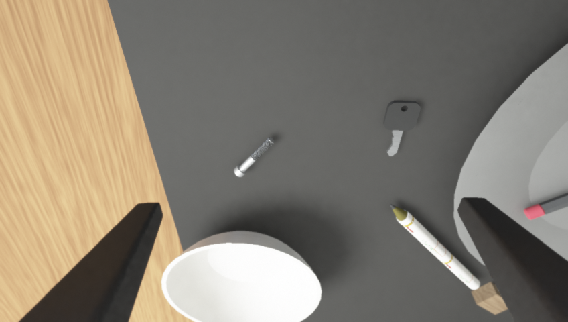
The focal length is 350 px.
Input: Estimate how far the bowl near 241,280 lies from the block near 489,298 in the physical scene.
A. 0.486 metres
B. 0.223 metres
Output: B. 0.223 metres
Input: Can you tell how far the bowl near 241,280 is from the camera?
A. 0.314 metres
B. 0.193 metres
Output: A. 0.314 metres
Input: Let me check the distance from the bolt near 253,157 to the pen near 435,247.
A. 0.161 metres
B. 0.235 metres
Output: A. 0.161 metres
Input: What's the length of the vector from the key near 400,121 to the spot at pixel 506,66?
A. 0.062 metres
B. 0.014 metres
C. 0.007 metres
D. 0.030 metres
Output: A. 0.062 metres
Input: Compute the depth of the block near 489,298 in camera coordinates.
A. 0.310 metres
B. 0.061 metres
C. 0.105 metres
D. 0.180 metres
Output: A. 0.310 metres
